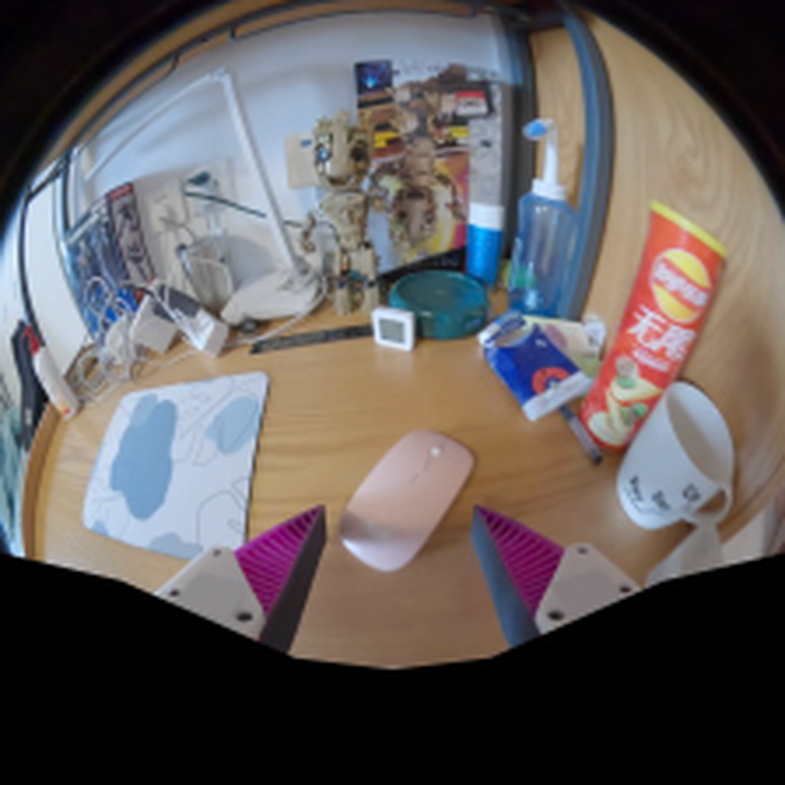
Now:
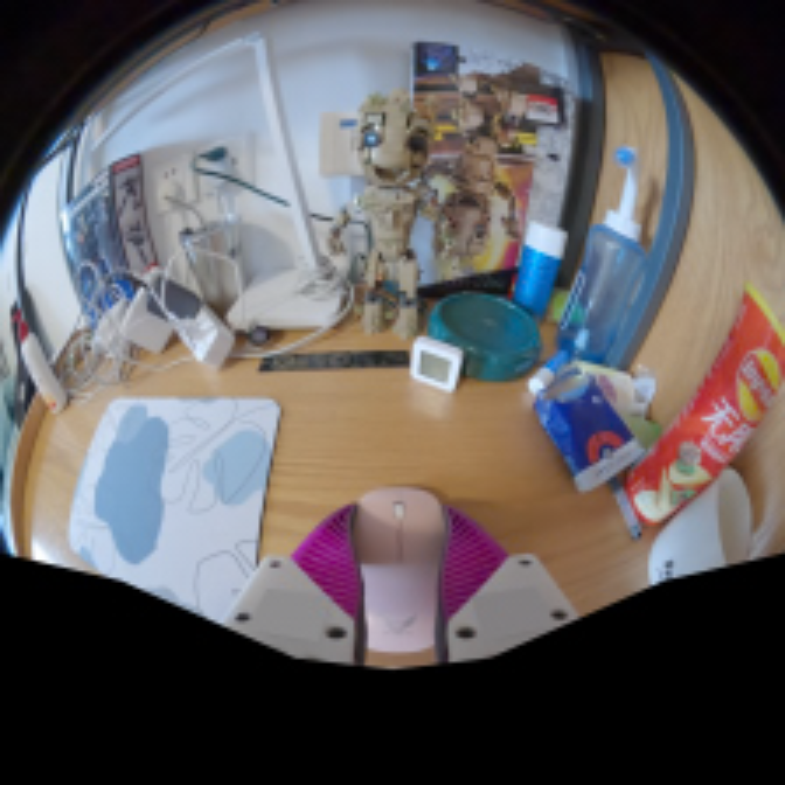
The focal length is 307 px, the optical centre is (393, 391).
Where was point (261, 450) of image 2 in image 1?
[253, 409]
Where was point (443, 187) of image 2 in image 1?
[392, 185]
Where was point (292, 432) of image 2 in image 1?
[279, 394]
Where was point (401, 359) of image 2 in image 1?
[368, 330]
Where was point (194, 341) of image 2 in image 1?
[196, 334]
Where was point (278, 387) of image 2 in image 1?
[267, 363]
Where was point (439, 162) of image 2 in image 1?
[386, 165]
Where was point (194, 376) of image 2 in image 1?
[196, 365]
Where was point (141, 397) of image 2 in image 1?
[151, 388]
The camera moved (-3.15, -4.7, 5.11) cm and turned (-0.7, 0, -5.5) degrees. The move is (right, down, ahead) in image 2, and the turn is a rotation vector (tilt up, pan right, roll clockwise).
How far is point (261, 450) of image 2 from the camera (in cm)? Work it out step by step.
In image 1: (253, 409)
Lens distortion: too large to triangulate
Estimated depth ≈ 23.4 cm
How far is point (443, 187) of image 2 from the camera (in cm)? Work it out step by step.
In image 1: (392, 185)
Lens distortion: too large to triangulate
Estimated depth ≈ 28.5 cm
